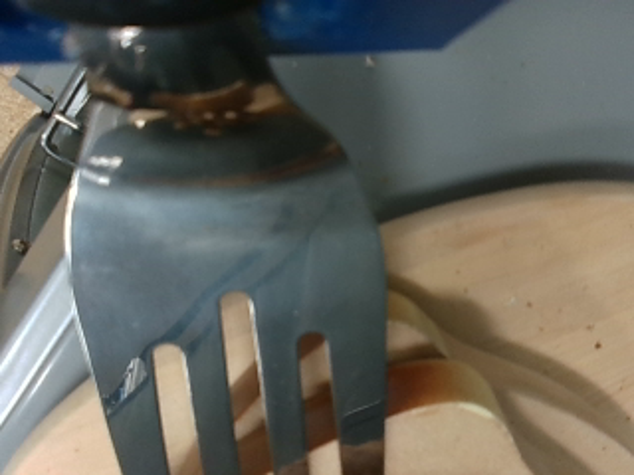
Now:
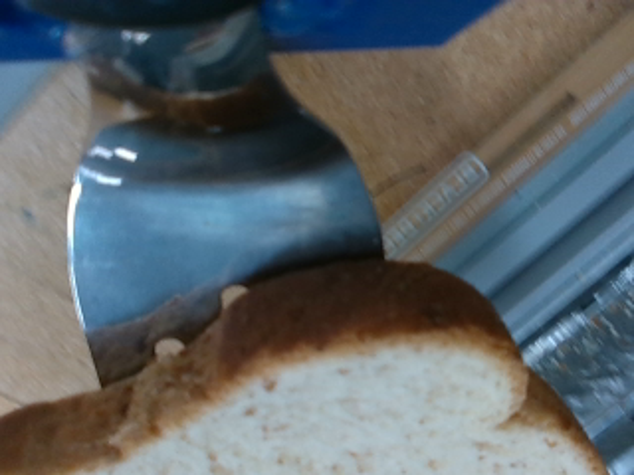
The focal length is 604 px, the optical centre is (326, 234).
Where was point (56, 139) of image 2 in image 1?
out of view
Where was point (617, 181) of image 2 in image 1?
out of view
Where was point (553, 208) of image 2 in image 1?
out of view
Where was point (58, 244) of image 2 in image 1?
out of view
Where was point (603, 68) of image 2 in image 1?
out of view
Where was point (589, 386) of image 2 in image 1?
out of view
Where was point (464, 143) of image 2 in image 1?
out of view
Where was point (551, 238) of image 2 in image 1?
out of view
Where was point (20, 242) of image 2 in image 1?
out of view
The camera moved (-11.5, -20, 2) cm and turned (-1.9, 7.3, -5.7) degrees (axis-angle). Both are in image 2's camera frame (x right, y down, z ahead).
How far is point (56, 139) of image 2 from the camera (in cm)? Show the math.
In image 1: out of view, so can't triangulate
Depth by eye ≈ 23.1 cm
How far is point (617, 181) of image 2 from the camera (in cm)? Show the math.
In image 1: out of view, so can't triangulate
Depth by eye ≈ 20.2 cm
